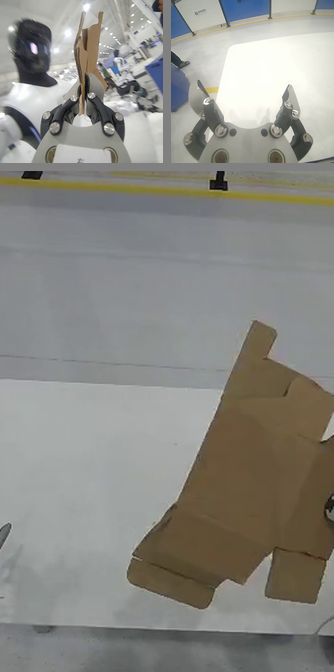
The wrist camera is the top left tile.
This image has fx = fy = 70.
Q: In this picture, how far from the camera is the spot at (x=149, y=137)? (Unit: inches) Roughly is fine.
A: 18 in.
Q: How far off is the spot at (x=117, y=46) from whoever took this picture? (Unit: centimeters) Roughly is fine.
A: 667 cm.
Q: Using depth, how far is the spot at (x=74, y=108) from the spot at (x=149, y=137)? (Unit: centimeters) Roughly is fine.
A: 68 cm.
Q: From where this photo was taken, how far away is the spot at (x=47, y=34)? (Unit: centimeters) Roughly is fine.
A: 31 cm.
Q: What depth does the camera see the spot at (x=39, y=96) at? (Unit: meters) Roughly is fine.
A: 0.27 m.
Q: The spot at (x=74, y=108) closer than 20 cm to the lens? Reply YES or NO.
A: YES.
